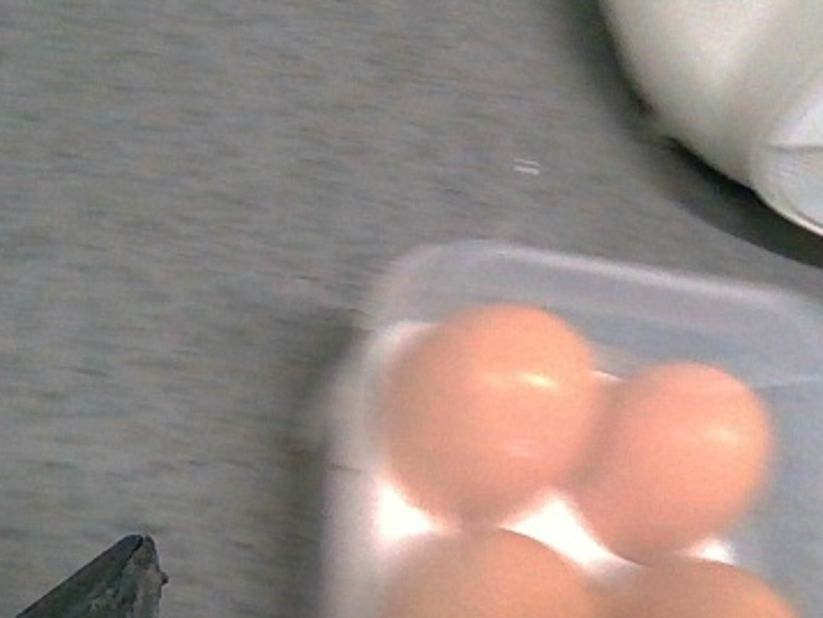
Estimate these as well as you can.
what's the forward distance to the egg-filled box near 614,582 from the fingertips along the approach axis It's 5.0 cm.
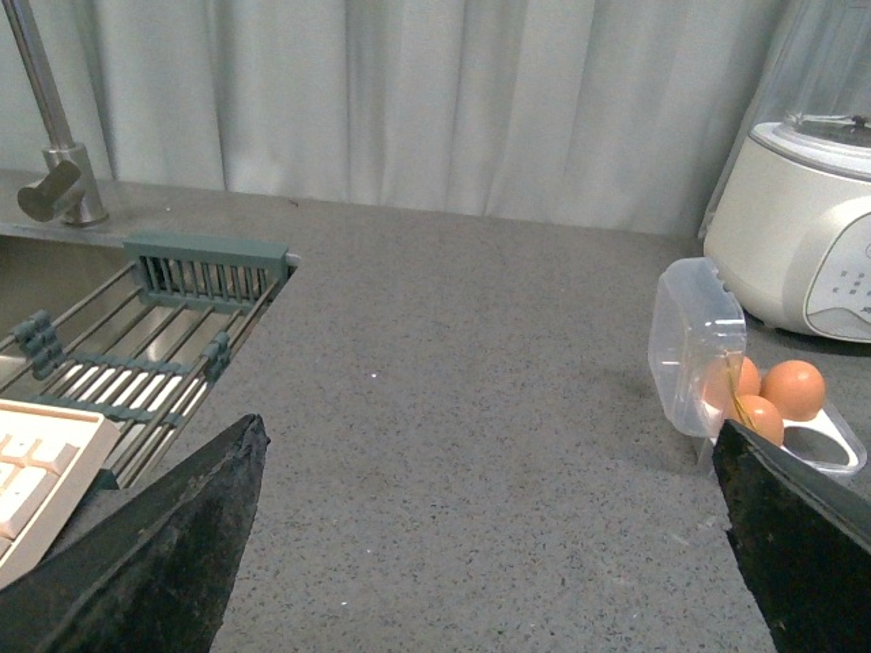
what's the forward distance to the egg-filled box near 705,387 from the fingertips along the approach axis It's 18.5 cm.
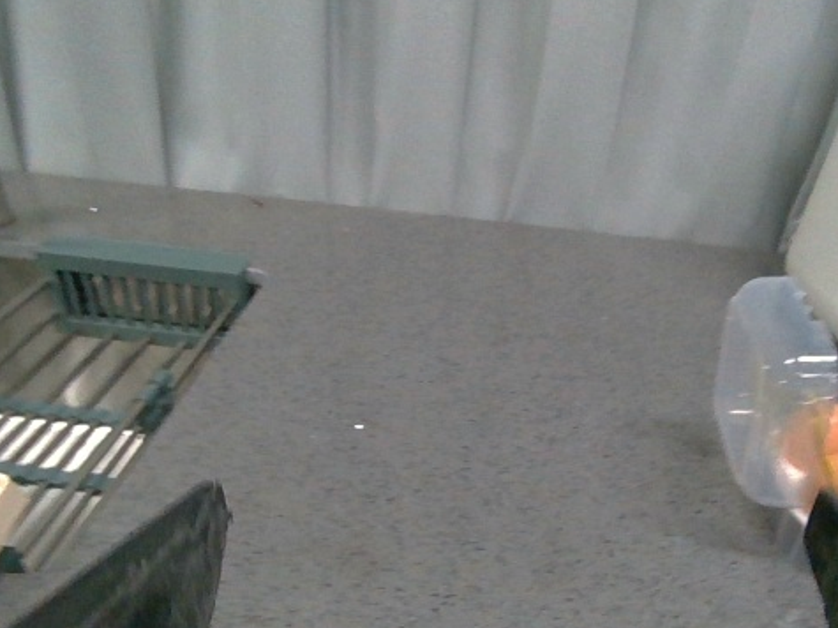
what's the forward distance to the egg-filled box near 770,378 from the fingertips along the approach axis It's 19.3 cm.
